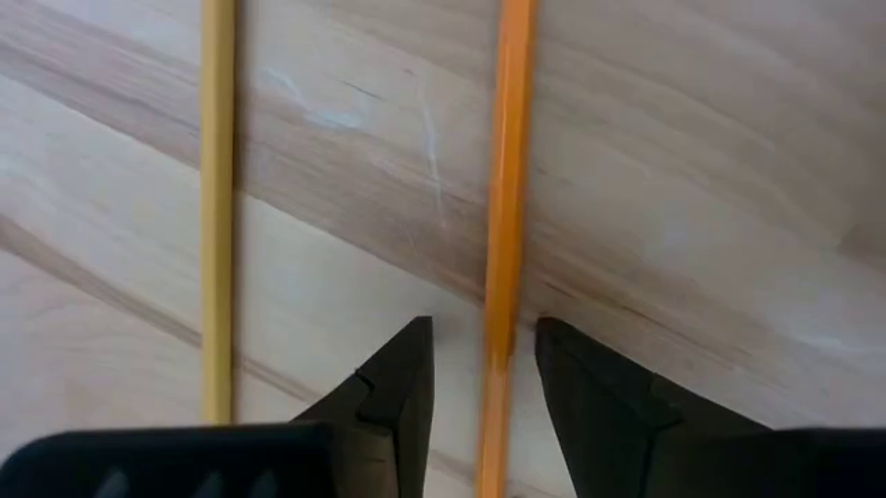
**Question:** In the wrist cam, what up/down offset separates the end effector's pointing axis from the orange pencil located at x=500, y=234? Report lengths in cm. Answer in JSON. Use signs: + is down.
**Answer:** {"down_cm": -3}

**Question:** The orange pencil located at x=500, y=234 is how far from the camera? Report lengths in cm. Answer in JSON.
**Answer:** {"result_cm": 10}

